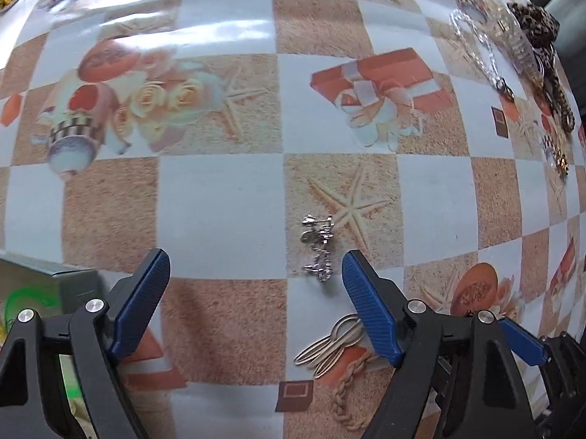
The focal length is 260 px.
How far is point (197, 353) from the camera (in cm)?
11.7
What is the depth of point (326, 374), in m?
0.114
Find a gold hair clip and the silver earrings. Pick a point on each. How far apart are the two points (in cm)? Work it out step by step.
Gold hair clip: pixel (331, 344), depth ≈ 11.7 cm
Silver earrings: pixel (317, 248), depth ≈ 12.7 cm
Gap in the image plane ≈ 5.4 cm
Depth gap = 12.7 - 11.7 = 1.0 cm
Distance = sqrt(gap in the image plane^2 + depth gap^2) = sqrt(5.4^2 + 1.0^2) = 5.5 cm
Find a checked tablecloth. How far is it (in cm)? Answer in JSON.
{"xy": [218, 206], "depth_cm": 13.1}
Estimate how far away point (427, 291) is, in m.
0.121
